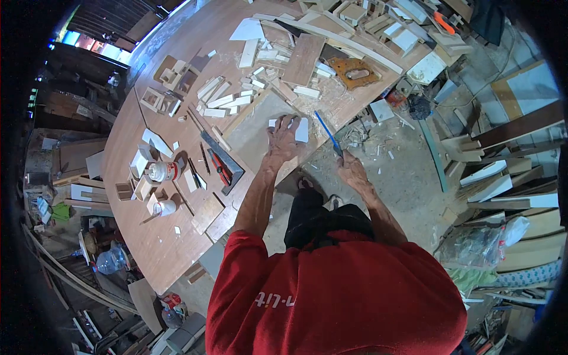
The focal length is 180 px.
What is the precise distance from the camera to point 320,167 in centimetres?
130.7

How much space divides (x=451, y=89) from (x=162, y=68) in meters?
1.934

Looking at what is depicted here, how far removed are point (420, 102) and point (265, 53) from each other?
1.257 meters

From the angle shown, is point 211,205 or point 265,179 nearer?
point 265,179

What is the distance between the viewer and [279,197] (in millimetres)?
1372

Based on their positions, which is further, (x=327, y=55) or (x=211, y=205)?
(x=211, y=205)

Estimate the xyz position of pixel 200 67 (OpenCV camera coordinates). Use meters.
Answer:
(-0.430, -0.534, 0.632)

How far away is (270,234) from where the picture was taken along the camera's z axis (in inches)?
55.13

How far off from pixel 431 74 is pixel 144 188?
1.338 metres

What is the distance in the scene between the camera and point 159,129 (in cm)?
68.7

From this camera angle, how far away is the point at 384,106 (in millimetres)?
1128

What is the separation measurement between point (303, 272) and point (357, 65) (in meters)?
0.600

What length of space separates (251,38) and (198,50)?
31.3cm

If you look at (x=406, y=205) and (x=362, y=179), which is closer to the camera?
(x=362, y=179)

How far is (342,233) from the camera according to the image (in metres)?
0.421

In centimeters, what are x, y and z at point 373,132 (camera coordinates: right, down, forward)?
(58.4, -37.7, 121.1)

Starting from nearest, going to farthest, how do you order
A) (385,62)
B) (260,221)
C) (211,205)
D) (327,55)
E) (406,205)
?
(260,221)
(385,62)
(327,55)
(211,205)
(406,205)

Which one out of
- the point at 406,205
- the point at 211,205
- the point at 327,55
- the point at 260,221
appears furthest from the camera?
the point at 406,205

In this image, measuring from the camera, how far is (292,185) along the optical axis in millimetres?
1367

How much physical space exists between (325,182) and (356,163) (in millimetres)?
860

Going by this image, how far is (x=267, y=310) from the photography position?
0.634 feet

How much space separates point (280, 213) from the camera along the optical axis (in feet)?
4.595

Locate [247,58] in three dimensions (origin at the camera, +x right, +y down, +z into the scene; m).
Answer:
(-0.184, -0.491, 0.577)
